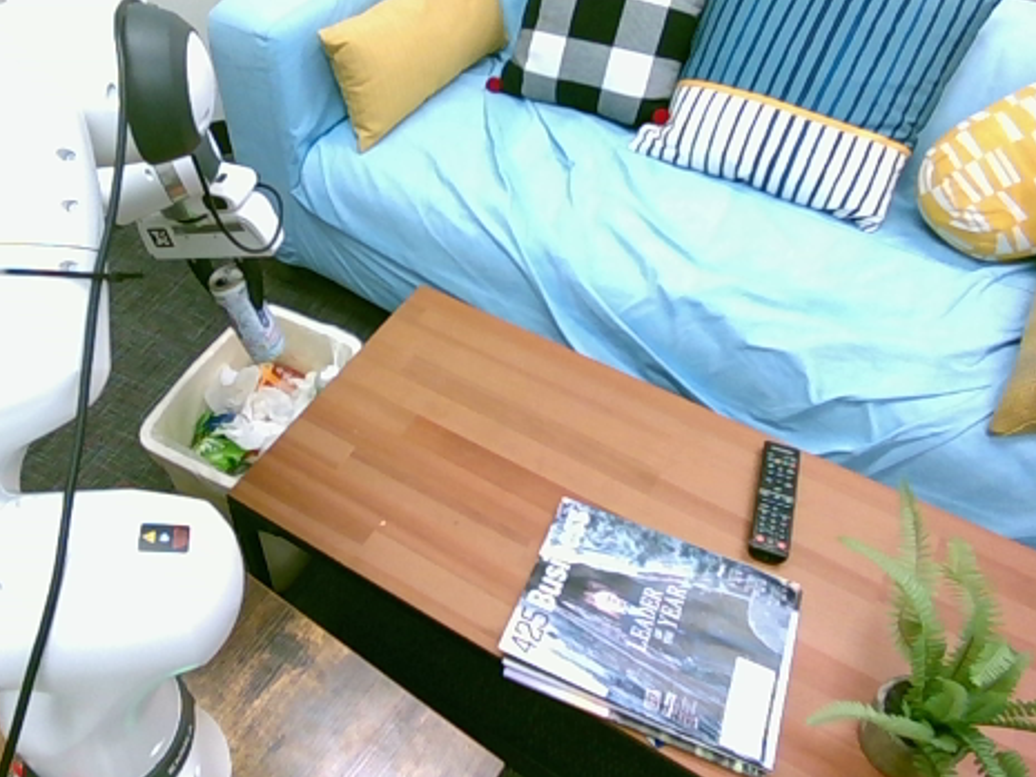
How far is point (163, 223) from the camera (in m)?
1.143
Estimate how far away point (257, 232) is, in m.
1.088
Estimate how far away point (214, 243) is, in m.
1.133
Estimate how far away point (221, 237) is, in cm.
112.1
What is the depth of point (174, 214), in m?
1.084
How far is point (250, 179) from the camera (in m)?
1.085
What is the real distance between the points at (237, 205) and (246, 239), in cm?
5.9
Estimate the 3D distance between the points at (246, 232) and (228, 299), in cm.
15.8
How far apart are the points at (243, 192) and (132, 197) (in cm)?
15.9
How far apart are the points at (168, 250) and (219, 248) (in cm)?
8.3
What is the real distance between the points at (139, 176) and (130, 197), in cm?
2.4
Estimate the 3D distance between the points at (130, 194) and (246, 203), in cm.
17.0
